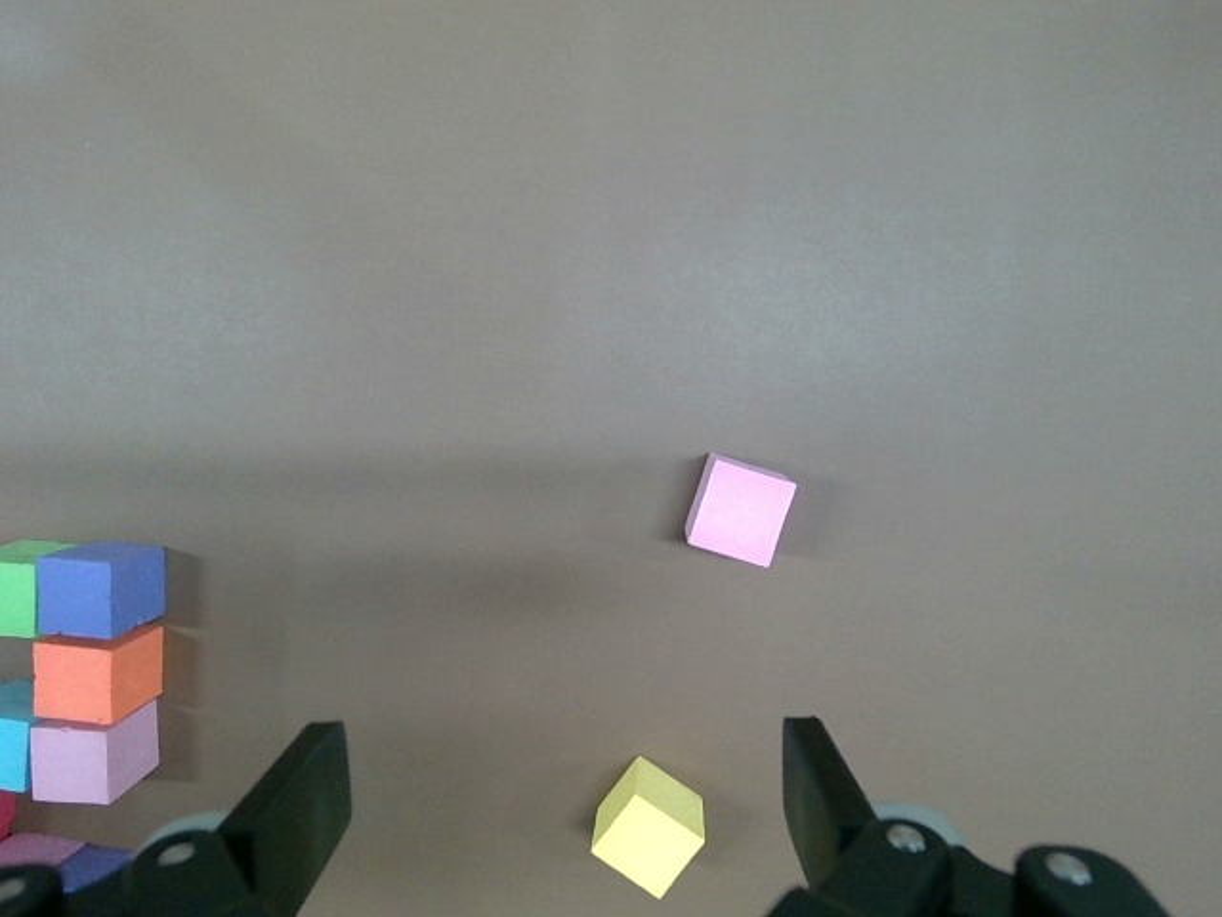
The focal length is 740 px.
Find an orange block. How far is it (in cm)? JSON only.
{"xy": [86, 679], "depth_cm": 55.3}
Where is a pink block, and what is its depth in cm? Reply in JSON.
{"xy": [739, 507], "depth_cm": 50.9}
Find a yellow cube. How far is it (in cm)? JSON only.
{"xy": [652, 820], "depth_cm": 54.1}
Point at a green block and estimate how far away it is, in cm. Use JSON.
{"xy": [20, 593], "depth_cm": 54.9}
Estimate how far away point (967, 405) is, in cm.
55.0
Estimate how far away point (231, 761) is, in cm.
61.9
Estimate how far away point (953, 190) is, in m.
0.53
